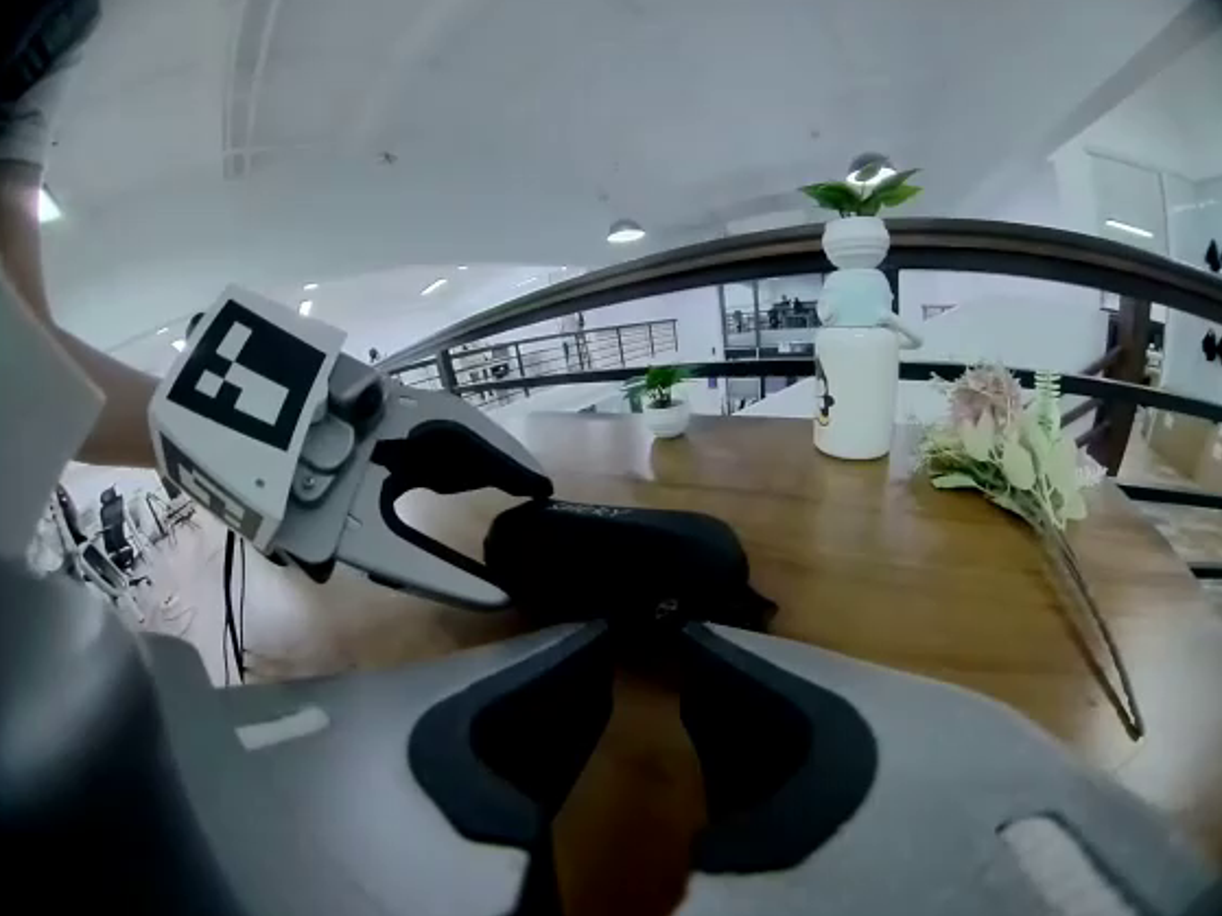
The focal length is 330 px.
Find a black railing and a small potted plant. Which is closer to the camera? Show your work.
Black railing: at (923, 243), depth ≈ 32.8 cm
Small potted plant: at (667, 414), depth ≈ 41.7 cm
Compare the depths: 32.8 < 41.7
Answer: black railing
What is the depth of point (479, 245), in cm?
338.4
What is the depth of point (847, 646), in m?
0.134
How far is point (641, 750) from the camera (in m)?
0.107
